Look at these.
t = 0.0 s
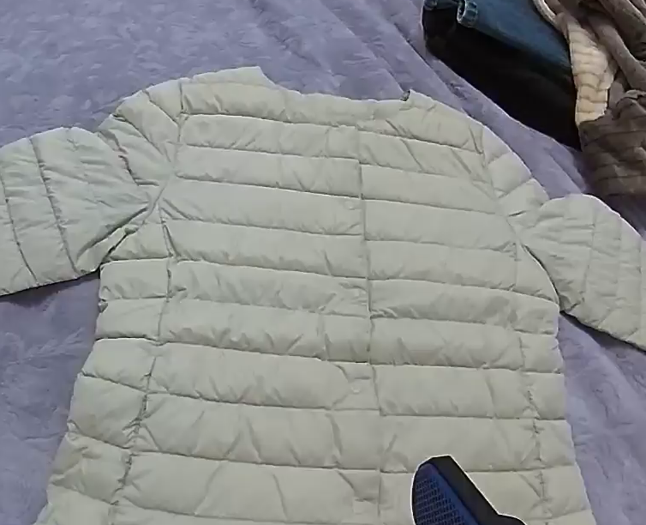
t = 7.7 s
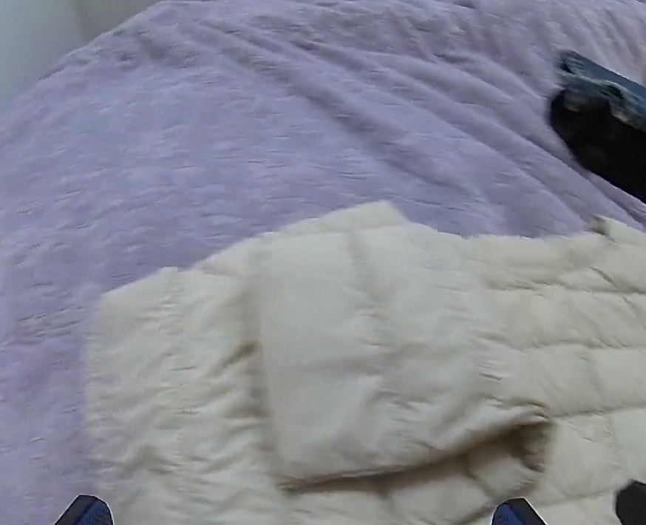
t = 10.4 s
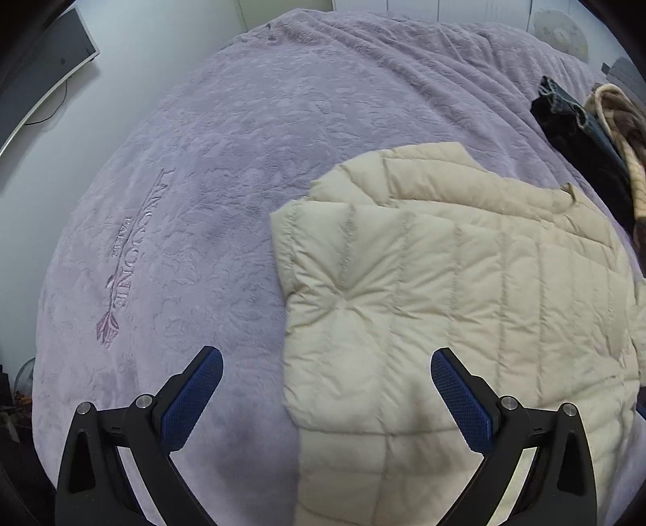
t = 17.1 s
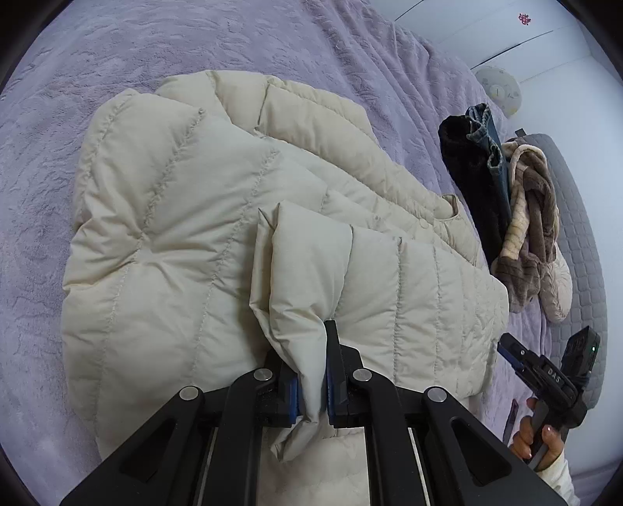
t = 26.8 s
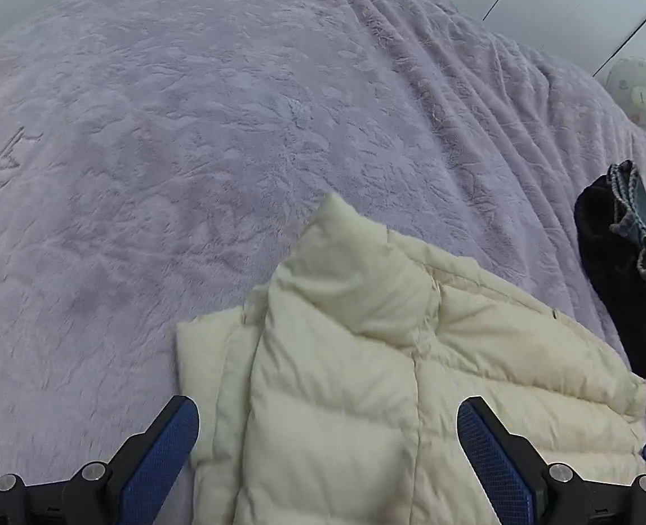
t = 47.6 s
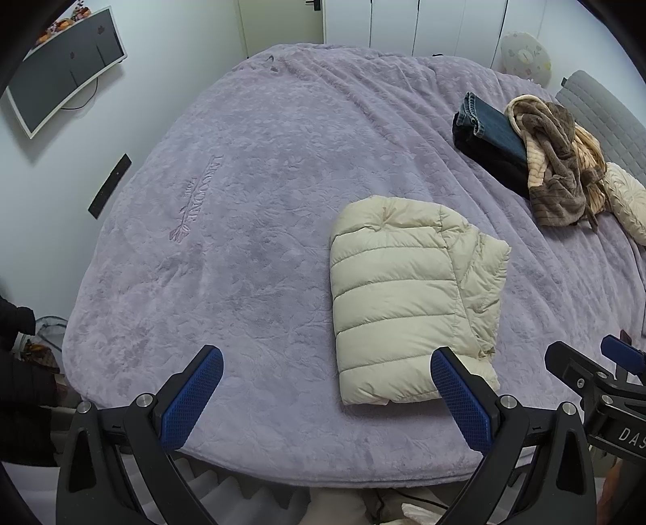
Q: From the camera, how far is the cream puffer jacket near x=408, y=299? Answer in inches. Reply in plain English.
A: The cream puffer jacket near x=408, y=299 sits about 10.8 inches away.
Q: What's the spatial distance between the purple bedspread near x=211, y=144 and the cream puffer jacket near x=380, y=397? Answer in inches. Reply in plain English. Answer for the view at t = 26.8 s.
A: I'd say 8.3 inches.
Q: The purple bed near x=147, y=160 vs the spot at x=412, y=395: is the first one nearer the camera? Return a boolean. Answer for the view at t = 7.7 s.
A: False
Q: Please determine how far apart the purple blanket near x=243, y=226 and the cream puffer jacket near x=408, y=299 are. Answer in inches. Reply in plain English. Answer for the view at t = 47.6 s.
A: About 12.4 inches apart.
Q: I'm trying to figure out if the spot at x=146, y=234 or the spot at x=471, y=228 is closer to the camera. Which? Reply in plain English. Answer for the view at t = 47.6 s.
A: The closer one is the spot at x=471, y=228.
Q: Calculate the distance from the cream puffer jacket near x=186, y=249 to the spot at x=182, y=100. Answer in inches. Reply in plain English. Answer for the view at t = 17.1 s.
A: 3.0 inches or so.
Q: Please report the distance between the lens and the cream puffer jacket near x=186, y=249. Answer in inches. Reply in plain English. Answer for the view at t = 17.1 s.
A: 3.6 inches.
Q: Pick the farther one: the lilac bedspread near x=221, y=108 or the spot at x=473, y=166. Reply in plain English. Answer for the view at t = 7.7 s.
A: The farther one is the lilac bedspread near x=221, y=108.
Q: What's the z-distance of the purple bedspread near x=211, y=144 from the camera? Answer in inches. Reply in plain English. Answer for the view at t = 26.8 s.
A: It's roughly 9.6 inches from the lens.
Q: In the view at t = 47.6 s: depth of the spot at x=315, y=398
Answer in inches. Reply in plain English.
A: Roughly 12.0 inches from the viewpoint.
